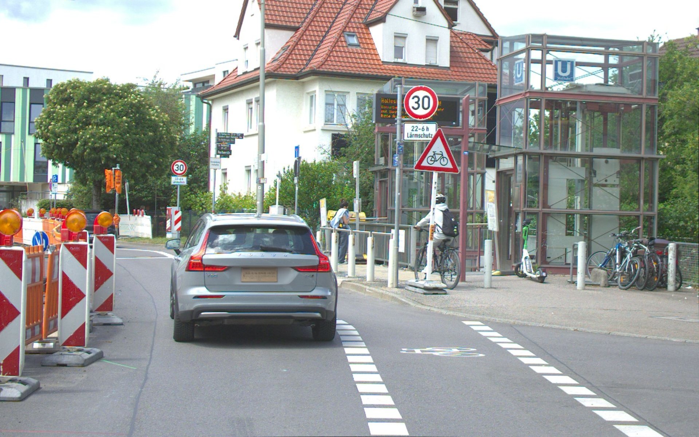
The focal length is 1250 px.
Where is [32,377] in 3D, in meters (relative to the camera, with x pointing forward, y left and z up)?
(11.80, 2.98, -1.53)

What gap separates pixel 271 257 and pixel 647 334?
572cm

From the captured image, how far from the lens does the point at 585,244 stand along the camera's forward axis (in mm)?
25885

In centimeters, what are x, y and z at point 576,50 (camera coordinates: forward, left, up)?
(2566, -471, 334)

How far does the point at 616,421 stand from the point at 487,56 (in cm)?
5005

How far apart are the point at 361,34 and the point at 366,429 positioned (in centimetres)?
4874

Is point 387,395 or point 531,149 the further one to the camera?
point 531,149

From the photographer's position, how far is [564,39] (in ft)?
84.5

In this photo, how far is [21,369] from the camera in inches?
391

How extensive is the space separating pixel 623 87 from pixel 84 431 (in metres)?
19.5

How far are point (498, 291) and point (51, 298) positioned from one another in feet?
34.2

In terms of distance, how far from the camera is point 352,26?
56.7 metres

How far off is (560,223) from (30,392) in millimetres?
17381

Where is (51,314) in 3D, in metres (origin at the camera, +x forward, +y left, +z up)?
(12.93, 3.06, -1.04)

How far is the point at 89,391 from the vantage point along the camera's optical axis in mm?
10335

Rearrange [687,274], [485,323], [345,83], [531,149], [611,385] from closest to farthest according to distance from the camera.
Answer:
[611,385]
[485,323]
[531,149]
[687,274]
[345,83]

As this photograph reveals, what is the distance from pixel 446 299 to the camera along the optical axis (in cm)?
2025

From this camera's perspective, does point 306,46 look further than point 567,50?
Yes

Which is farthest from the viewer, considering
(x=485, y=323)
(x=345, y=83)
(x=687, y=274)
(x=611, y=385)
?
(x=345, y=83)

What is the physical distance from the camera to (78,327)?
1225 cm

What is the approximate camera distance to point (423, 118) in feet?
70.7

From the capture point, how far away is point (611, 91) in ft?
85.4

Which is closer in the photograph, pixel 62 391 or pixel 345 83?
pixel 62 391
